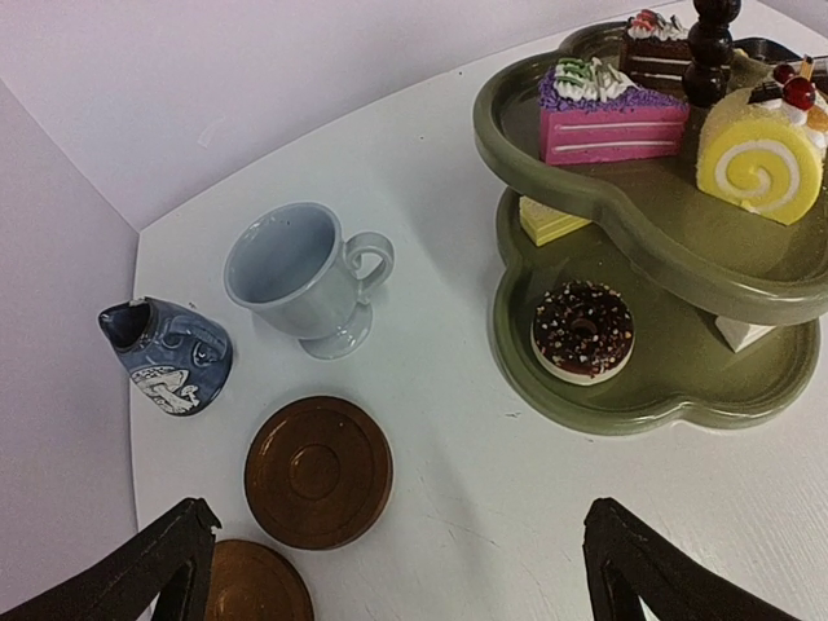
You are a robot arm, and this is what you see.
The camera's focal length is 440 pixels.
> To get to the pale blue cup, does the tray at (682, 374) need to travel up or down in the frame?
up
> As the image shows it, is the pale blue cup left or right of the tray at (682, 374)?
left
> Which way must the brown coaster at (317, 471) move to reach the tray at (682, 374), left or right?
right
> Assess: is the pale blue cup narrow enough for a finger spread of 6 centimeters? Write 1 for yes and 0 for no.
0
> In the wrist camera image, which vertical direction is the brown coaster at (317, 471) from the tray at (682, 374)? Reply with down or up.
down
